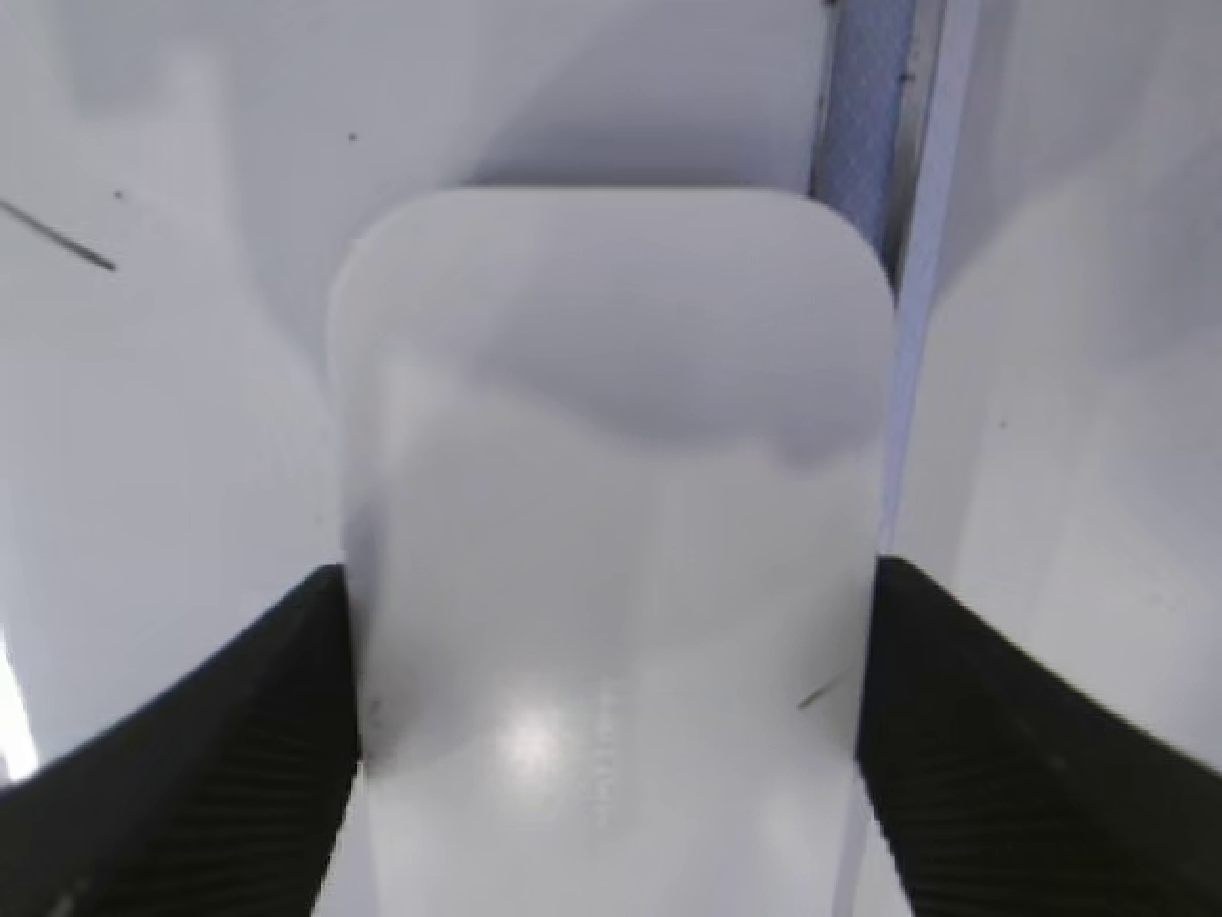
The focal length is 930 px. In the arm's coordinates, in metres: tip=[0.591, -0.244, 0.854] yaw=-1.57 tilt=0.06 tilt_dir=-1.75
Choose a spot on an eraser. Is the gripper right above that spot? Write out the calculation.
Eraser: at (611, 440)
Spot straight below the gripper: (606, 620)
Error right in the picture ≈ 0.000 m
Error up in the picture ≈ 0.030 m
Picture right, in the arm's axes = (cos(yaw), sin(yaw)) = (cos(-1.57), sin(-1.57)) = (0.001, -1.000)
Picture up, in the arm's axes = (-sin(yaw), cos(yaw)) = (1.000, 0.001)
Move = error right · picture right + error up · picture up = 0.000 · (0.001, -1.000) + 0.030 · (1.000, 0.001) = (0.030, 0.000) m
Target = tip + move = (0.591, -0.244) + (0.030, 0.000) = (0.621, -0.244) m
Length of the move = √(0.030² + 0.000²) = 0.030 m
Lined up (within 0.02 m)? 0.030 ≥ 0.02, so no
